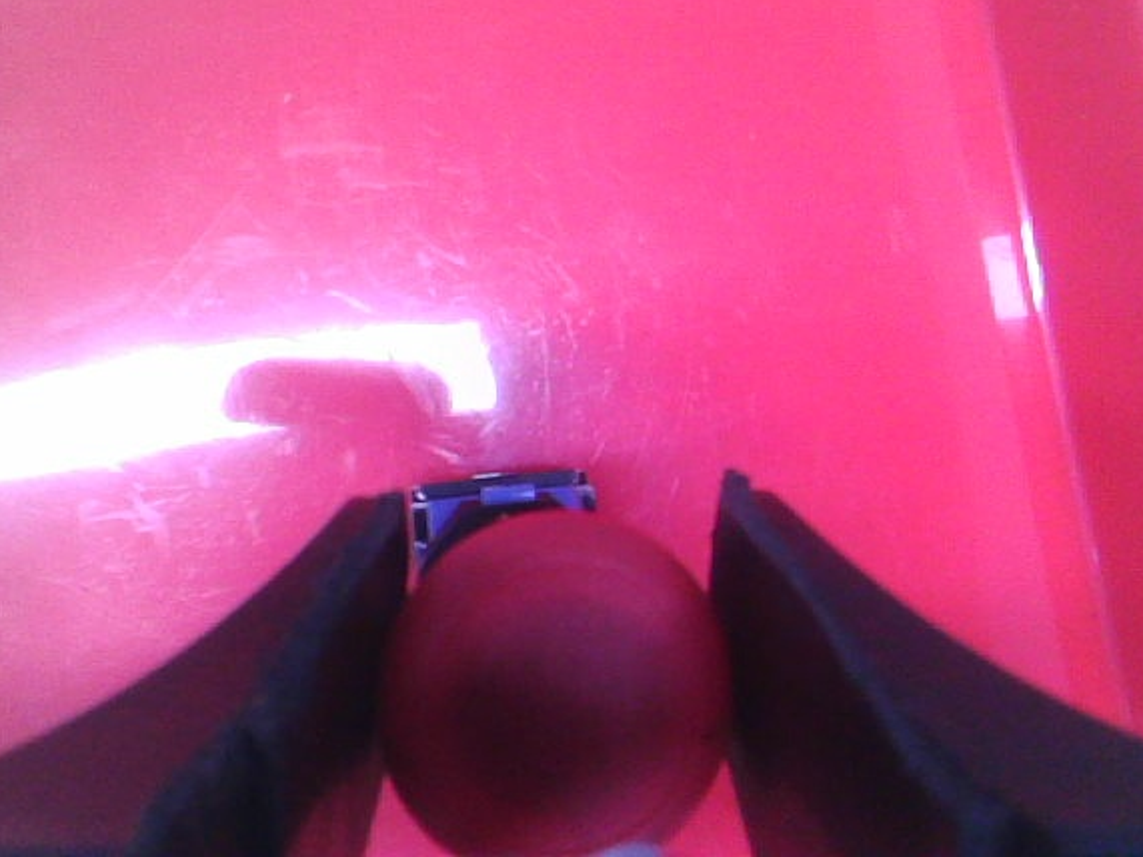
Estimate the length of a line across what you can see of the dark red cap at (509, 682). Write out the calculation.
Actual span ~ 3.5 cm
Edge pixels: (383, 682), (727, 682)
Apparent span = 727 - 383 = 344 px
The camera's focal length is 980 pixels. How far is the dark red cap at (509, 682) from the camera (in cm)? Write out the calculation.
Distance from the camera = focal length * actual span / apparent span = 980 * 3.5 / 344 = 10.0 cm
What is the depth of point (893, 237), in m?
0.20
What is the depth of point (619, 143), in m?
0.19
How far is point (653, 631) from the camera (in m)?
0.10
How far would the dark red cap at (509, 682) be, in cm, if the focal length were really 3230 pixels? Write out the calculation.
Distance from the camera = focal length * actual span / apparent span = 3230 * 3.5 / 344 = 32.9 cm
